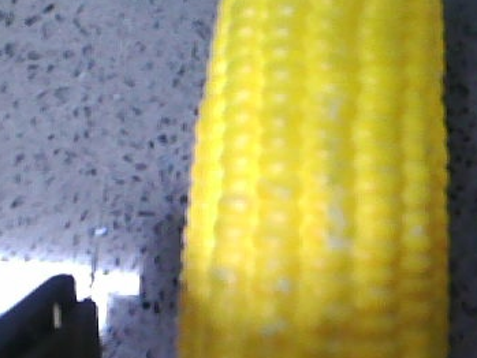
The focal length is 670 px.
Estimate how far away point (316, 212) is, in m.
0.108
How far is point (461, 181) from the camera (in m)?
0.154
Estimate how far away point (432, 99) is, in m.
0.121
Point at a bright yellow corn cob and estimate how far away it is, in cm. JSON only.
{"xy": [313, 332], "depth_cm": 10.5}
